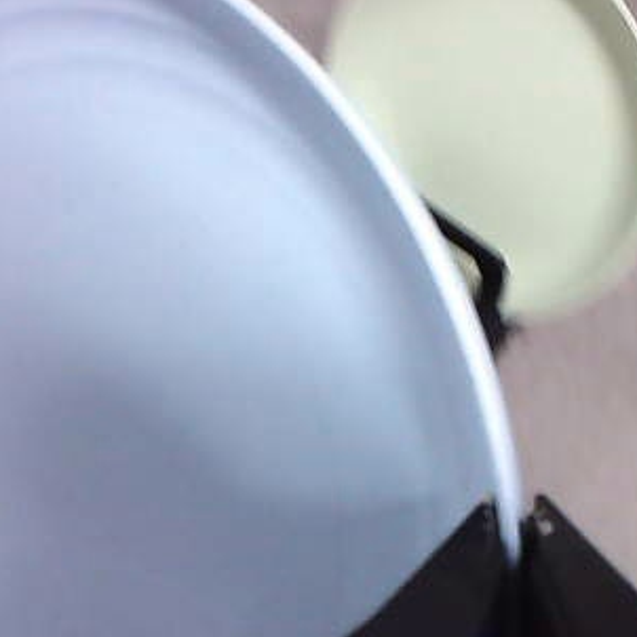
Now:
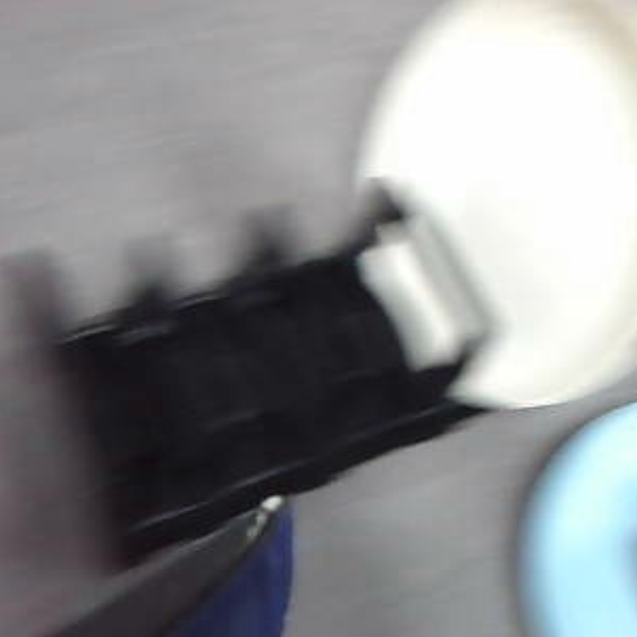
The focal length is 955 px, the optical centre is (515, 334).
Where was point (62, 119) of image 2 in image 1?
out of view
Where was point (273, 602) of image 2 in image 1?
on the gripper
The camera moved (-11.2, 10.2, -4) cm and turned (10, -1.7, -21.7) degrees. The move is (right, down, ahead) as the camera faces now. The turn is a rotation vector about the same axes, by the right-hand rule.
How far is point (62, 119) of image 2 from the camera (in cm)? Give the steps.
In image 1: out of view, so can't triangulate
Estimated depth ≈ 55.1 cm
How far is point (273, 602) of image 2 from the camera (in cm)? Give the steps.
In image 1: it moves with the camera, so can't triangulate
Estimated depth ≈ 12.1 cm
